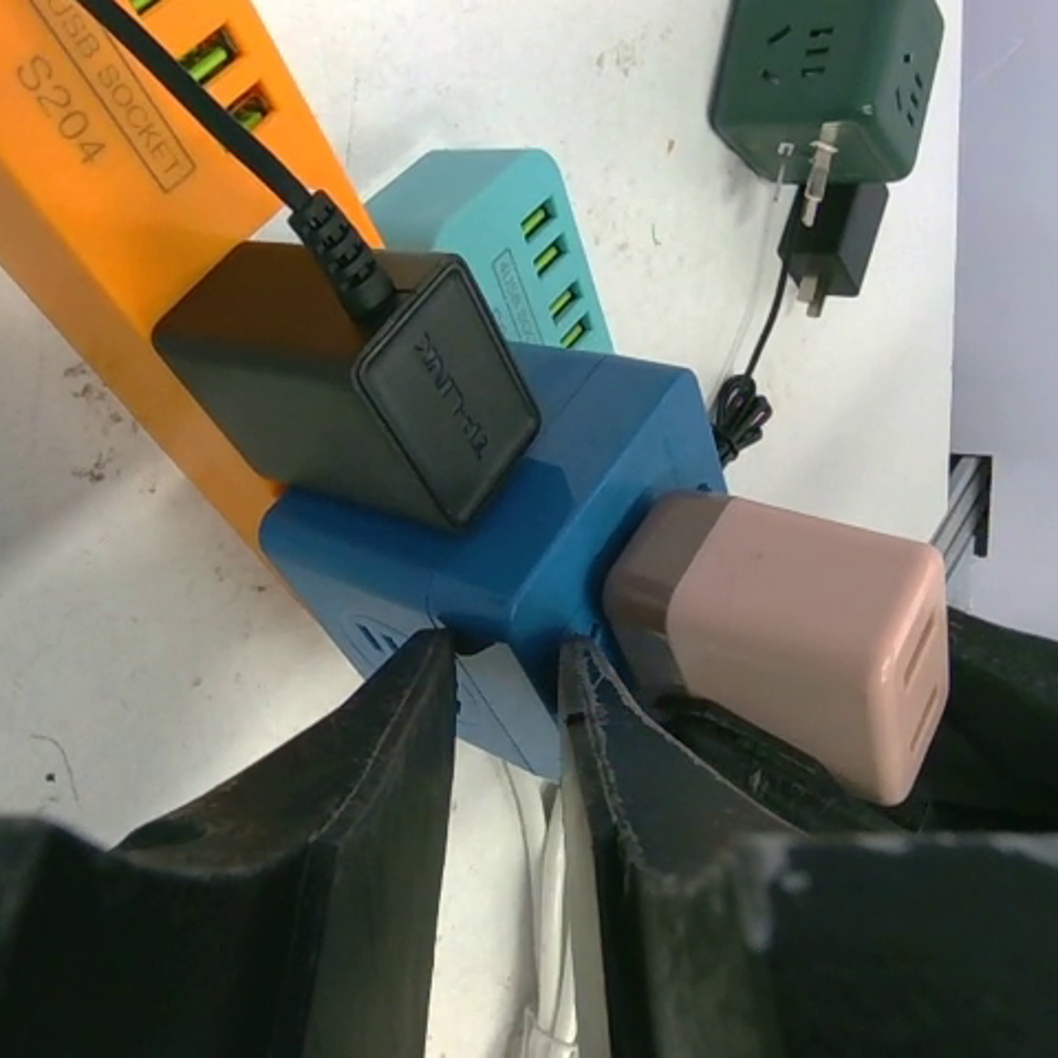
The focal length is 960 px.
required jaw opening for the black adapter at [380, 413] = 54 mm.
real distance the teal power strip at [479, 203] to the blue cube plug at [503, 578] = 101 mm.
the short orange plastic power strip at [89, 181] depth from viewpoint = 135 mm.
